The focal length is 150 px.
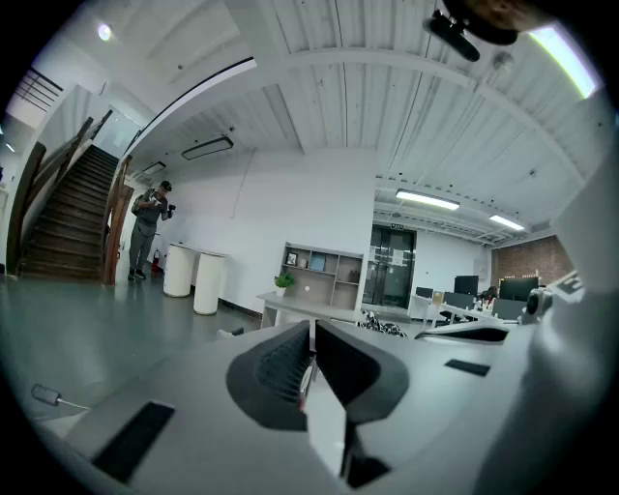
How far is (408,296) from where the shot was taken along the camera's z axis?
350.7cm

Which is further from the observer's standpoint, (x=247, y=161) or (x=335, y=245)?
(x=247, y=161)

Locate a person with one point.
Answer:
(151, 228)

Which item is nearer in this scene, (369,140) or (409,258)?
(369,140)

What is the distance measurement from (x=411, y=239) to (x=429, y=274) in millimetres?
1140

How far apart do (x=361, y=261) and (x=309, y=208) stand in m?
0.889

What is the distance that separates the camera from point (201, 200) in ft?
7.631

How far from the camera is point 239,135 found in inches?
75.06

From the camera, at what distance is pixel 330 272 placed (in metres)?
1.601

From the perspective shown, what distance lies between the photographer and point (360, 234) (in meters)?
1.608

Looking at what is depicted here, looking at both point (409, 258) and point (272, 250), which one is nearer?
point (272, 250)

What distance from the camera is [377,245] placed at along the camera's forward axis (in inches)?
155.94

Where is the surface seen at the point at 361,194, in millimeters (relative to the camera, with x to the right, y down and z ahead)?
(641, -640, 1680)

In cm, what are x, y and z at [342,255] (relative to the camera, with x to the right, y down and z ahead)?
(36.5, 9.5, 154.5)

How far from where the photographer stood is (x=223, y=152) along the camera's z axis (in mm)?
2302

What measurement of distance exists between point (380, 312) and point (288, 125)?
443.5 cm

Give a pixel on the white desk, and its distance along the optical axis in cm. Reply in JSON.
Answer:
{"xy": [290, 301], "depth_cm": 138.1}

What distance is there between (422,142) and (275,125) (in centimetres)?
203.1

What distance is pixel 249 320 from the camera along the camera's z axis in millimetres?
1597
